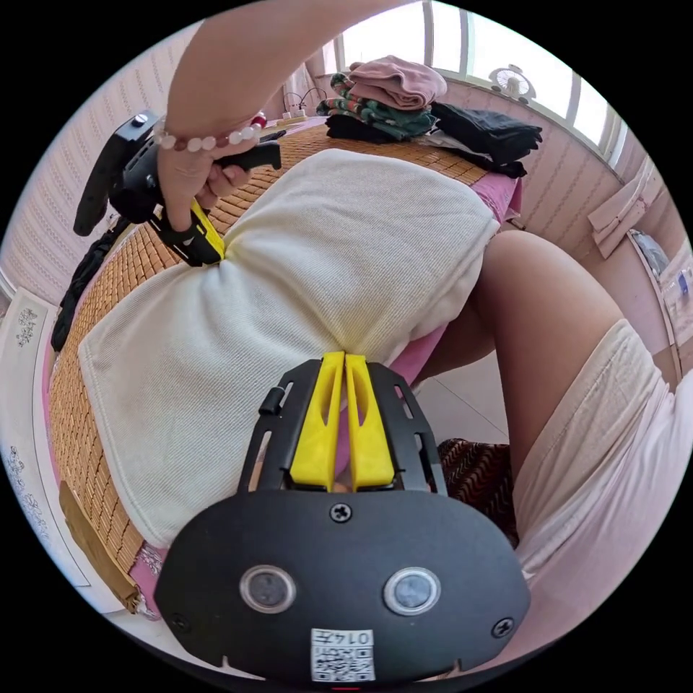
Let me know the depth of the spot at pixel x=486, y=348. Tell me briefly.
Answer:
Depth: 331 millimeters.
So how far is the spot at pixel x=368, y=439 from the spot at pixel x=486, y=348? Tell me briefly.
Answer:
Roughly 363 millimeters.
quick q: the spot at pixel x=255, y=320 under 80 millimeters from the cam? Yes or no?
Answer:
no
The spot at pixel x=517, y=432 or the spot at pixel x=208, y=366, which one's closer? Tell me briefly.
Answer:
Looks like the spot at pixel x=208, y=366.
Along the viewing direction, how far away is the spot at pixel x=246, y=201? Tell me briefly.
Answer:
About 307 millimeters.
